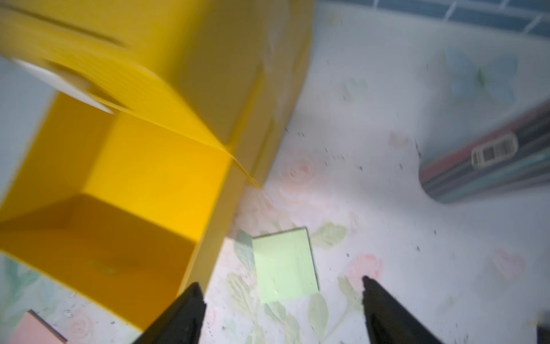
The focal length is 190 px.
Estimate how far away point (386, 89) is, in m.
0.32
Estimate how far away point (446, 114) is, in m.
0.30
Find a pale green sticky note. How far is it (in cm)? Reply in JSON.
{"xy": [285, 271], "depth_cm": 26.5}
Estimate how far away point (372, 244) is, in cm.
26.6
